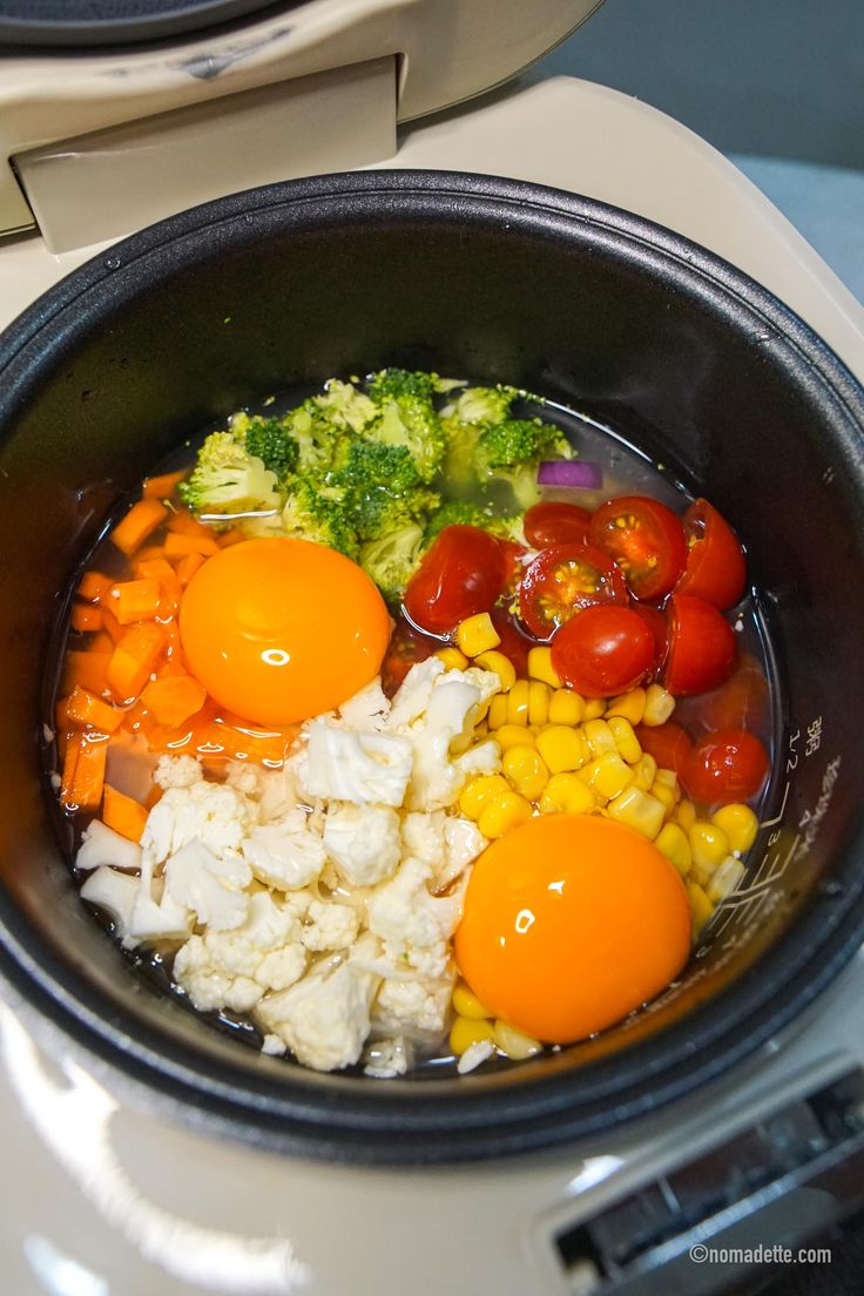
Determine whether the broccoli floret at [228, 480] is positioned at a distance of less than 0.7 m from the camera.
Yep
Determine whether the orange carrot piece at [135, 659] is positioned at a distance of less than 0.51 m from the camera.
Yep
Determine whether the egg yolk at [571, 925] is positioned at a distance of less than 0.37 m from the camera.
Yep
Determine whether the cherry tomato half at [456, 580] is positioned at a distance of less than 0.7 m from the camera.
Yep
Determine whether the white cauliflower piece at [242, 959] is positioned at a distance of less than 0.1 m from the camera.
Nope
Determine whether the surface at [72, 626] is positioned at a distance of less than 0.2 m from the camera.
Nope
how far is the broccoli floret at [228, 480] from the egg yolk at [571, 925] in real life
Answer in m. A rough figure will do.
Around 0.11 m
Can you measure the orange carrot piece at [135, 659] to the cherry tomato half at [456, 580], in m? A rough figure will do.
Around 0.06 m
